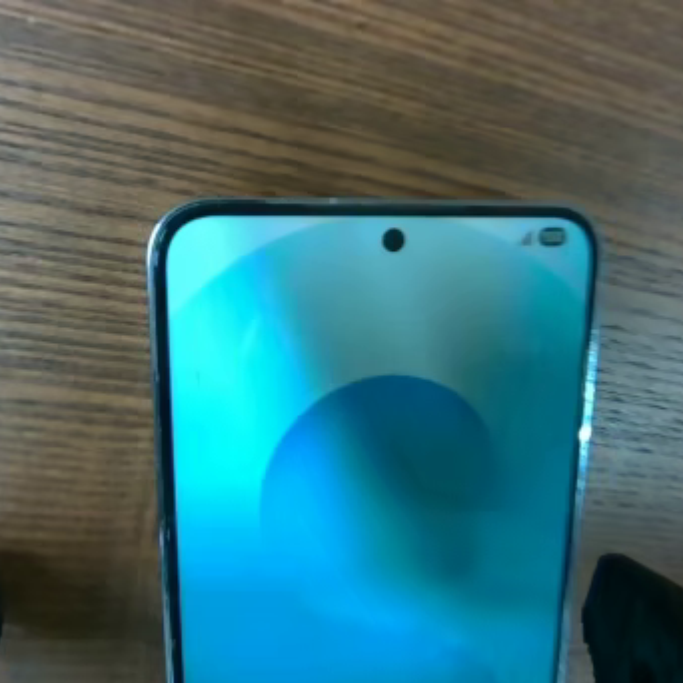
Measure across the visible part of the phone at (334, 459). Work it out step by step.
Physical span ≈ 6.7 cm
Edges: (158, 459), (584, 459)
Apparent span = 584 − 158 = 426 px
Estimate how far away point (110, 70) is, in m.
0.09
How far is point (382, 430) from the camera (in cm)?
9.5
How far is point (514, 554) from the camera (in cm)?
10.4
